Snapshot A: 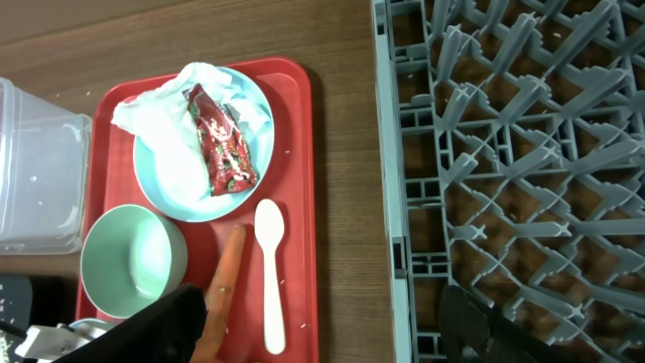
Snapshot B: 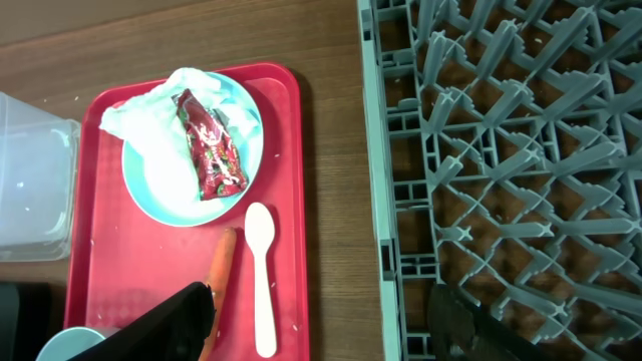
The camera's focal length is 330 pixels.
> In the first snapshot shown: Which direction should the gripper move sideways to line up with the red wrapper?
left
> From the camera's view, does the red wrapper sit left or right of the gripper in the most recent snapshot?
left
